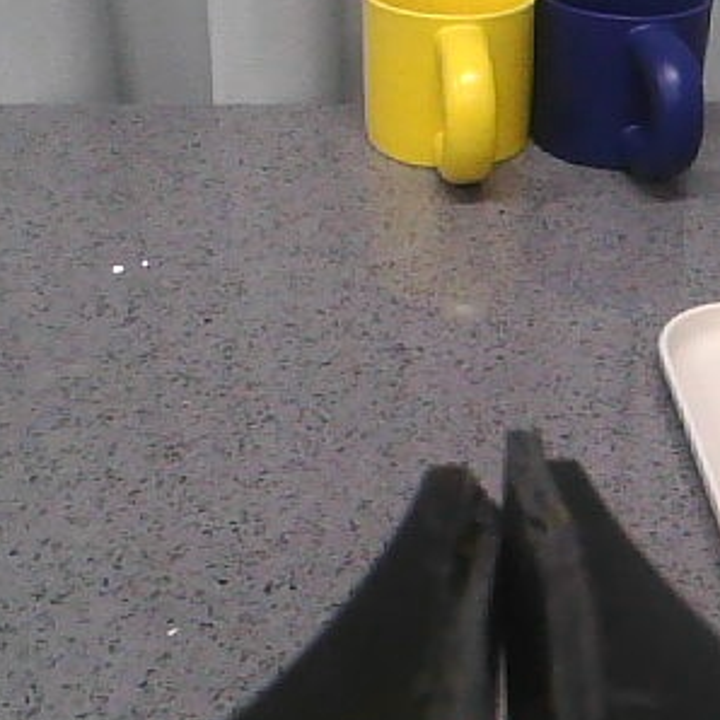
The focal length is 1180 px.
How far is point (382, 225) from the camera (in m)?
0.546
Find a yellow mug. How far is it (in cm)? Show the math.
Location: (443, 25)
Opposite edges: (366, 73), (530, 73)
Size in the image = 530 - 366 = 164 px
Real size ≈ 8.3 cm
Distance = focal length · real size / size in the image = 1180 · 8.3 / 164 = 59.7 cm
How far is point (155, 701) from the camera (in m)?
0.314
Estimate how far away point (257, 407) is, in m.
0.425
